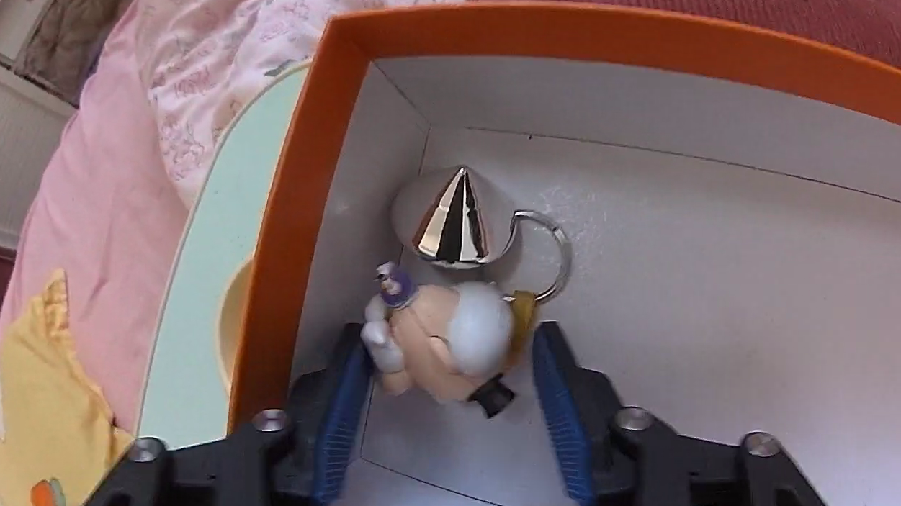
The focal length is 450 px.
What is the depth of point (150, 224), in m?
0.454
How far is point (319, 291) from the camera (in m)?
0.105
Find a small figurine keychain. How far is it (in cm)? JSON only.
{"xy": [454, 340], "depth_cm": 10.7}
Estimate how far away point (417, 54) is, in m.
0.103
